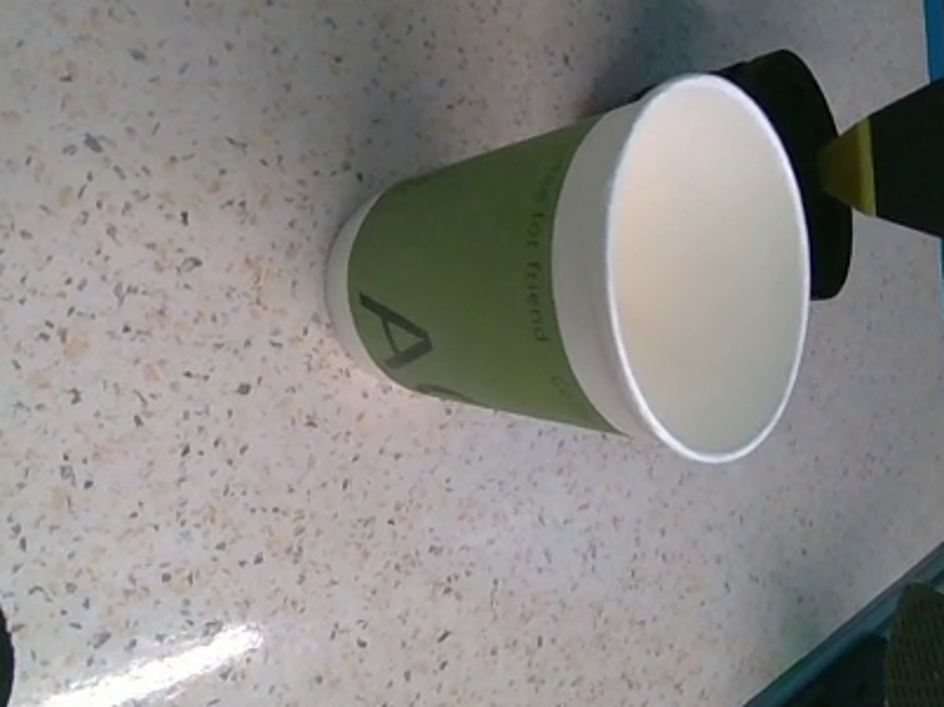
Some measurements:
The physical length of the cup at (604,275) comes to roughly 11.5 cm.
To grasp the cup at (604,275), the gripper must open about 7.2 cm.
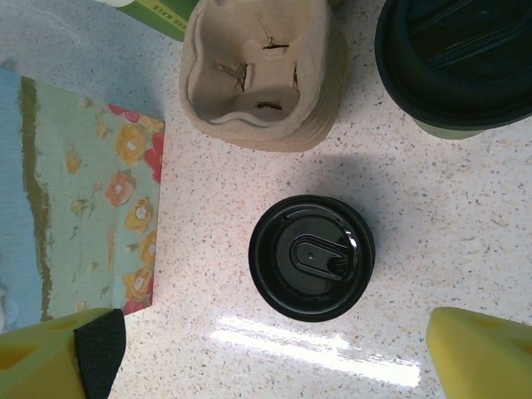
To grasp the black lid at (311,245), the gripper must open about 8.9 cm.
